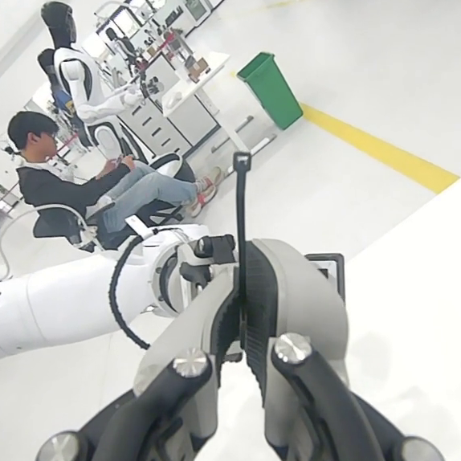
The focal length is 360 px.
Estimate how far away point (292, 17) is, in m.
4.15
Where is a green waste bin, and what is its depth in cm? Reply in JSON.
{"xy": [261, 74], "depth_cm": 233.9}
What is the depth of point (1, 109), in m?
5.70
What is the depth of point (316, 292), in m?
0.11
